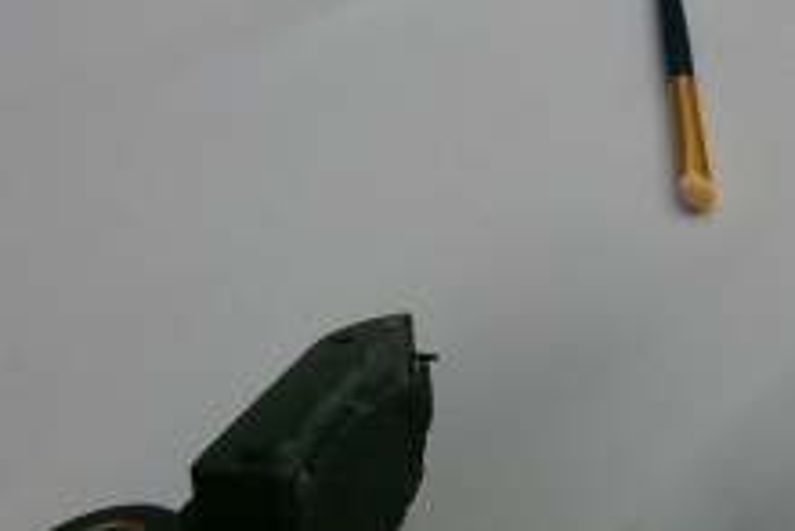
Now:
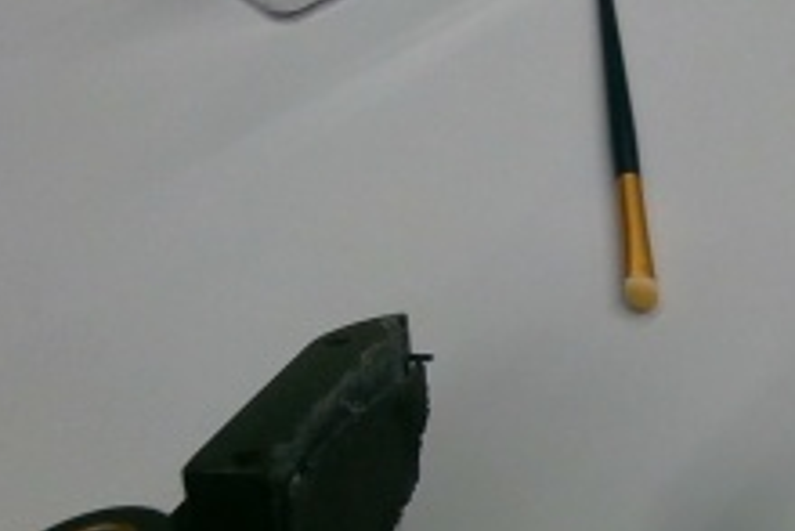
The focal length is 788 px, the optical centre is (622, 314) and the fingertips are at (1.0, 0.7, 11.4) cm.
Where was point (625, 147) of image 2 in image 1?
[677, 50]
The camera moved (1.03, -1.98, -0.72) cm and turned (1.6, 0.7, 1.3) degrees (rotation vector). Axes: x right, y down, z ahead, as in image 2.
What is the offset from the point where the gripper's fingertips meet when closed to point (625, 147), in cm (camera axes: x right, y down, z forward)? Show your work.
Match in image 1: (677, 50)
Lens distortion: small
Corrected for the turn = (677, 50) rotated by (-1.6, -0.7, -1.3) degrees = (661, 73)
Shift in y = 73 - 147 = -74 px
Pixels from centre = 73 - 314 = -241 px
Depth = (focal length × move down - pixels from centre × move ahead) / shift = (788 × (-1.98) - (-241) × (-0.72)) / (-74) = (-1560.24 - 173.52) / (-74) = -1733.76 / (-74) = 23.4 cm
Right of the camera = (x - centre x) × depth / focal length = (625 - 622) × 23.4 / 788 = 0.1 cm
Down from the camera = (y - centre y) × depth / focal length = (147 - 314) × 23.4 / 788 = -5.0 cm
Offset = (right, down, depth) - fingertips = (0.1, -5.0, 23.4) - (1.0, 0.7, 11.4) = (-0.9, -5.7, 12.0) cm
Would closing now pinch that exact spot? no
